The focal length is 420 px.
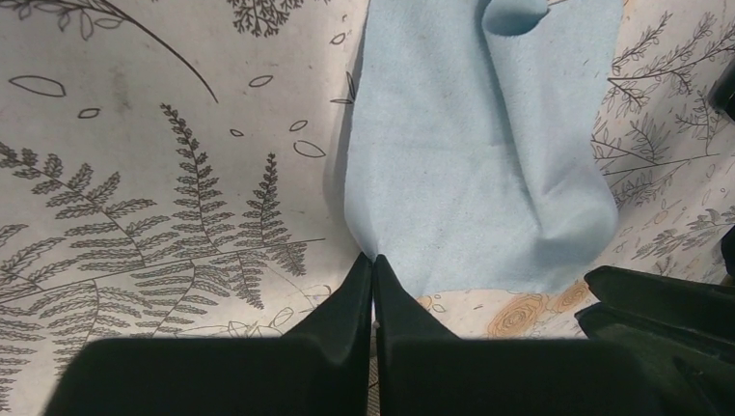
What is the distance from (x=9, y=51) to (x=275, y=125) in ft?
0.174

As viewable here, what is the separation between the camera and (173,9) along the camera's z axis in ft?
0.280

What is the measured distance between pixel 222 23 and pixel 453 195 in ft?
0.298

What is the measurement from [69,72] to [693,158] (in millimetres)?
251

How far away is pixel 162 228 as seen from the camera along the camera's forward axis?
11.4cm

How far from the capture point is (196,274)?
0.128 metres

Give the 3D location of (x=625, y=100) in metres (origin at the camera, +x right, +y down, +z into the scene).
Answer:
(0.099, -0.041, 0.155)

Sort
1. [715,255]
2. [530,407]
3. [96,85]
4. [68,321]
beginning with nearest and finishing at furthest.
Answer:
[530,407], [96,85], [68,321], [715,255]

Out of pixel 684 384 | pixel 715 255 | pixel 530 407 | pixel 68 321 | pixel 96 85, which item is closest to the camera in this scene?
pixel 530 407

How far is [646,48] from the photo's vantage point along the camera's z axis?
0.143 meters

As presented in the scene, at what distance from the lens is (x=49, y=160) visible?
0.094 meters

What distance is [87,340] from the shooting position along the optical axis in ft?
0.417

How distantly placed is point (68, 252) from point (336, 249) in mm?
75

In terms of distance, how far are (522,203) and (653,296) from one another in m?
0.080

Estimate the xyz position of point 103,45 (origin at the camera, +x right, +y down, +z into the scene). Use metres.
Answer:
(-0.053, -0.033, 0.085)

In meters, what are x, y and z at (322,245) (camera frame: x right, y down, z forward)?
(-0.015, 0.013, 0.140)

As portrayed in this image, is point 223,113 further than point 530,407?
Yes

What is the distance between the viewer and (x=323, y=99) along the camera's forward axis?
0.109m

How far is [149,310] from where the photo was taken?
0.129 m

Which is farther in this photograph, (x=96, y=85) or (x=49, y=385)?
(x=49, y=385)

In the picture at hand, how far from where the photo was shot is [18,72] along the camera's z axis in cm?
8.2

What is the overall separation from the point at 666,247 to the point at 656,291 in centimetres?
9.3

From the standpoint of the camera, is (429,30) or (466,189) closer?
(429,30)
